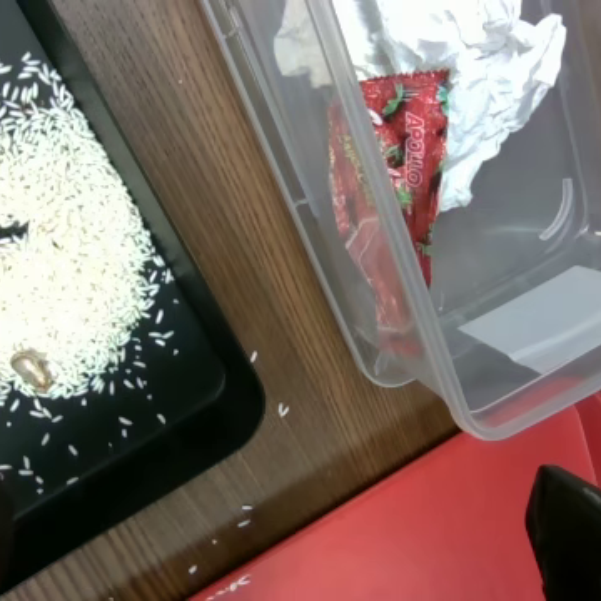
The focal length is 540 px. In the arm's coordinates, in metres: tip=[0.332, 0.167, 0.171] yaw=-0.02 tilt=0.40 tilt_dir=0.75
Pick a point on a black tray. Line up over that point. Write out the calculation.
Black tray: at (129, 466)
Going straight down, the gripper lands at: (162, 306)
Offset right in the picture ≈ -0.019 m
Offset up in the picture ≈ -0.081 m
Picture right, in the arm's axes = (cos(yaw), sin(yaw)) = (cos(-0.02), sin(-0.02)) = (1.000, -0.020)
Picture up, in the arm's axes = (-sin(yaw), cos(yaw)) = (0.020, 1.000)
Move = offset right × picture right + offset up × picture up = -0.019 × (1.000, -0.020) + (-0.081) × (0.020, 1.000) = (-0.021, -0.081) m
Target = tip + move = (0.332, 0.167) + (-0.021, -0.081) = (0.311, 0.086) m
Distance to move = √((-0.021)² + (-0.081)²) = 0.084 m
Lined up before the move (within 0.02 m)? 0.084 ≥ 0.02, so no
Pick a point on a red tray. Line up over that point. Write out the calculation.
Red tray: at (426, 540)
Going straight down, the gripper lands at: (162, 306)
Offset right in the picture ≈ 0.162 m
Offset up in the picture ≈ -0.161 m
Picture right, in the arm's axes = (cos(yaw), sin(yaw)) = (cos(-0.02), sin(-0.02)) = (1.000, -0.020)
Picture up, in the arm's axes = (-sin(yaw), cos(yaw)) = (0.020, 1.000)
Move = offset right × picture right + offset up × picture up = 0.162 × (1.000, -0.020) + (-0.161) × (0.020, 1.000) = (0.159, -0.164) m
Target = tip + move = (0.332, 0.167) + (0.159, -0.164) = (0.491, 0.003) m
Distance to move = √(0.159² + (-0.164)²) = 0.228 m
Lined up before the move (within 0.02 m)? 0.228 ≥ 0.02, so no
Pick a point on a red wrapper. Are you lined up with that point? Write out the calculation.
Red wrapper: at (404, 97)
Going straight down, the gripper lands at: (162, 306)
Offset right in the picture ≈ 0.111 m
Offset up in the picture ≈ 0.100 m
Picture right, in the arm's axes = (cos(yaw), sin(yaw)) = (cos(-0.02), sin(-0.02)) = (1.000, -0.020)
Picture up, in the arm's axes = (-sin(yaw), cos(yaw)) = (0.020, 1.000)
Move = offset right × picture right + offset up × picture up = 0.111 × (1.000, -0.020) + 0.100 × (0.020, 1.000) = (0.113, 0.098) m
Target = tip + move = (0.332, 0.167) + (0.113, 0.098) = (0.445, 0.265) m
Distance to move = √(0.113² + 0.098²) = 0.150 m
Lined up (within 0.02 m)? 0.150 ≥ 0.02, so no
